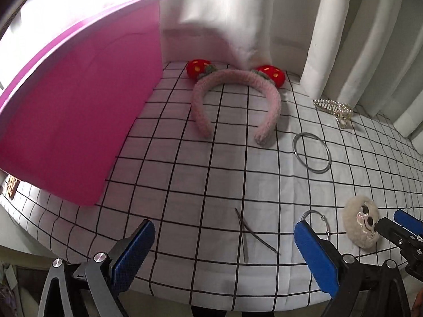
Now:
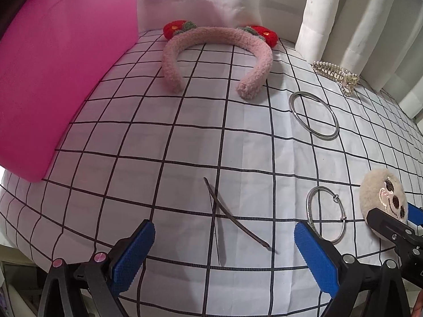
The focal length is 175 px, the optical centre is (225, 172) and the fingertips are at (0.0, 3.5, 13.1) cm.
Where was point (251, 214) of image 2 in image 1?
[264, 230]
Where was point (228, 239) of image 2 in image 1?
[249, 246]
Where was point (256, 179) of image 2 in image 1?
[267, 207]
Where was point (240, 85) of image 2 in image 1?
[256, 135]
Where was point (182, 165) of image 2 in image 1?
[218, 198]
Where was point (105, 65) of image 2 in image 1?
[140, 103]
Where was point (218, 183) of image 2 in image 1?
[243, 211]
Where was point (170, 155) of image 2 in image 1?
[209, 191]
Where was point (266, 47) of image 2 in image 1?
[276, 94]
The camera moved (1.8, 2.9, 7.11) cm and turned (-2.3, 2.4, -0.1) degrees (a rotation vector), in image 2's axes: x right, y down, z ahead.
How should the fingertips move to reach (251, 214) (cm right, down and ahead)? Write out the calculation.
Match in image 1: (264, 230)
Lens distortion: small
With the camera's turn undone = (264, 230) rotated by (2.3, -2.4, 0.1) degrees = (256, 222)
Parallax in y = 222 − 214 = 8 px, too small to triangulate
Depth by eye ≈ 13.0 cm
Right of the camera = (x − centre x) × depth / focal length = (251 − 225) × 13.0 / 175 = 1.9 cm
Down from the camera = (y − centre y) × depth / focal length = (214 − 172) × 13.0 / 175 = 3.1 cm
Offset = (right, down, depth) − fingertips = (1.9, 3.1, 13.0) − (0.0, 3.5, 13.1) = (1.9, -0.4, -0.1) cm
Between the fingers? yes
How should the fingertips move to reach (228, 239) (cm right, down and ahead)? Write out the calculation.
Match in image 1: (249, 246)
Lens distortion: too large to triangulate
Depth by eye ≈ 12.0 cm
Right of the camera ≈ 0.2 cm
Down from the camera ≈ 4.9 cm
Offset = (right, down, depth) − fingertips = (0.2, 4.9, 12.0) − (0.0, 3.5, 13.1) = (0.2, 1.4, -1.1) cm
Between the fingers? maybe
